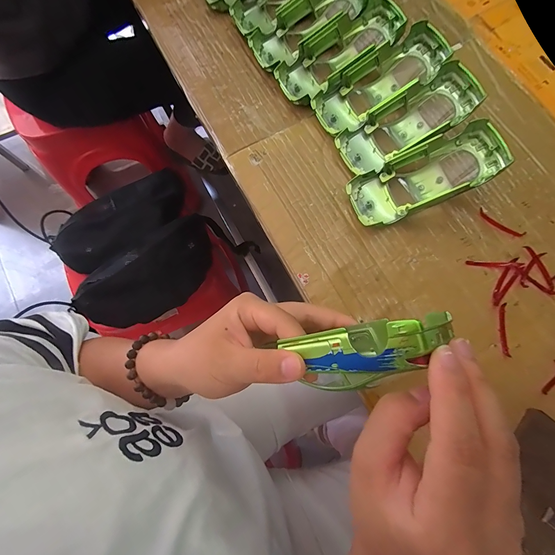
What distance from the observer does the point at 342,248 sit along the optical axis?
293 mm

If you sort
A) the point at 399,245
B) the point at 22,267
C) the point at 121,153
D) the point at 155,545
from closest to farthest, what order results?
1. the point at 155,545
2. the point at 399,245
3. the point at 121,153
4. the point at 22,267

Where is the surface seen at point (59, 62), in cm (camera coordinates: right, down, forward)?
(-41.2, -40.7, 59.2)

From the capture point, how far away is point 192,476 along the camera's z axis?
22.3 cm

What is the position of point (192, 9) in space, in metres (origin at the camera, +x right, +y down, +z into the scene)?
(-0.101, -0.321, 0.375)

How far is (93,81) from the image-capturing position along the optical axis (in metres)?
0.639

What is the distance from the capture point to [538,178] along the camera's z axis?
0.304 meters

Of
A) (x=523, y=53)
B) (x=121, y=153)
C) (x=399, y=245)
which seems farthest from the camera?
(x=121, y=153)

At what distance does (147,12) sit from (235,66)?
147 millimetres

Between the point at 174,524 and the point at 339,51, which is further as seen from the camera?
the point at 339,51

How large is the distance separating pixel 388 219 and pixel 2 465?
1.056 feet

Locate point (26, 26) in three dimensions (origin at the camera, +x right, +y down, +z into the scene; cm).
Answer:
(-43.2, -43.2, 53.9)

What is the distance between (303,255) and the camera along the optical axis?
0.293 meters

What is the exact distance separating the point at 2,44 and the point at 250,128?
581mm

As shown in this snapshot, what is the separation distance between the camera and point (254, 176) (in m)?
0.314

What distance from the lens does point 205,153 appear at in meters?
0.961

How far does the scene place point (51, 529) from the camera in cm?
15.3

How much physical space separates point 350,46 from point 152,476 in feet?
1.412

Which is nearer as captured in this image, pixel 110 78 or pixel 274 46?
pixel 274 46

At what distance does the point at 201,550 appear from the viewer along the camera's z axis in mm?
194

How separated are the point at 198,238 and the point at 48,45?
447 millimetres

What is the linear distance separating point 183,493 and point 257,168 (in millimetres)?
279

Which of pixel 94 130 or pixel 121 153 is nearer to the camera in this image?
pixel 94 130
